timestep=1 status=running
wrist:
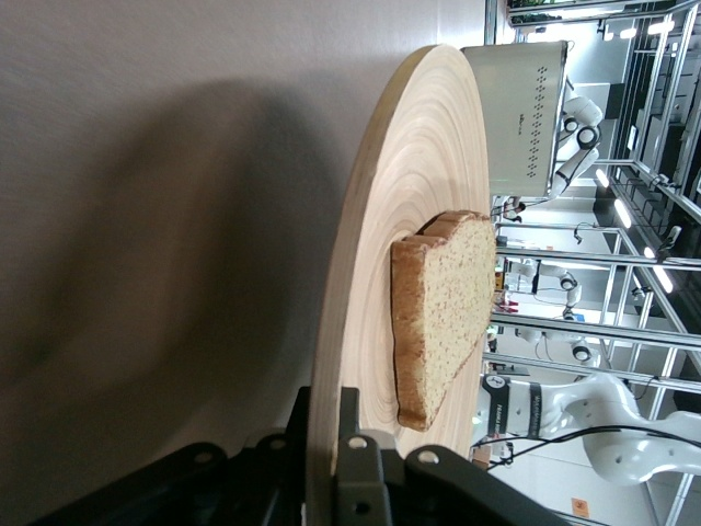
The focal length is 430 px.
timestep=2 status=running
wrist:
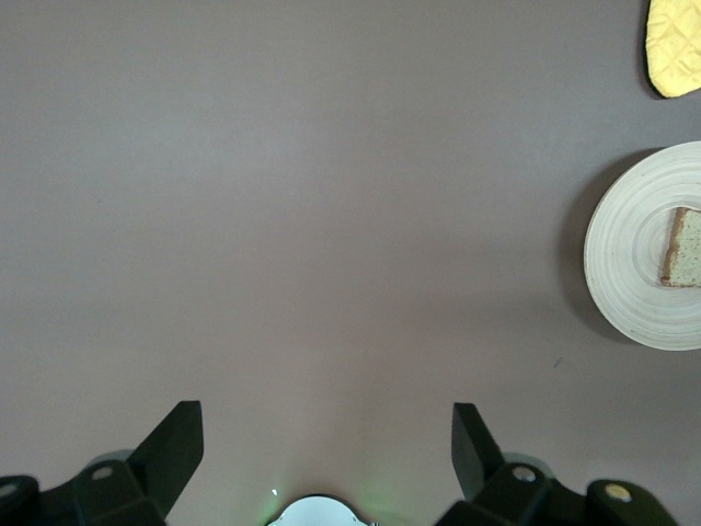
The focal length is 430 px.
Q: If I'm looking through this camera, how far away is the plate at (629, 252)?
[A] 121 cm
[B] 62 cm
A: [B] 62 cm
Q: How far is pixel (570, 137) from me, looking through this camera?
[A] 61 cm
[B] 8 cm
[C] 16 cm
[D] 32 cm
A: [A] 61 cm
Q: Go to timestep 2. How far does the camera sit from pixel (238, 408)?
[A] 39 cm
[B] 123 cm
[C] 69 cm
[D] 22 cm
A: [C] 69 cm
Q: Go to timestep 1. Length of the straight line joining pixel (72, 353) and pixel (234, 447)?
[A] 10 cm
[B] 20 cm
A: [A] 10 cm
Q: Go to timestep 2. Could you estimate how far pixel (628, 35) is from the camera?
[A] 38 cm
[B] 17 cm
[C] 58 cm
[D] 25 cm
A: [C] 58 cm
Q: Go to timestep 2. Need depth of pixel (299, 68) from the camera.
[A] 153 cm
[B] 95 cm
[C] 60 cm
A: [C] 60 cm
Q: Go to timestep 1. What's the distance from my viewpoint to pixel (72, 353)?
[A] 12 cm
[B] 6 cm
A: [A] 12 cm
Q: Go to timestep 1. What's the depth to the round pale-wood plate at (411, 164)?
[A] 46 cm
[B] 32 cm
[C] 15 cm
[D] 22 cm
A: [D] 22 cm
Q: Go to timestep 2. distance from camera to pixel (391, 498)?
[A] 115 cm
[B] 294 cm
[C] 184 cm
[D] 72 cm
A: [D] 72 cm
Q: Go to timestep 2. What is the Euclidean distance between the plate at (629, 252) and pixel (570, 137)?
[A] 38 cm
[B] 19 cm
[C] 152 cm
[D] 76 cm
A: [B] 19 cm
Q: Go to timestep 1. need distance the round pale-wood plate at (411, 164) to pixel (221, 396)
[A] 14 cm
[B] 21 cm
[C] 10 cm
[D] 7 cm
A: [A] 14 cm
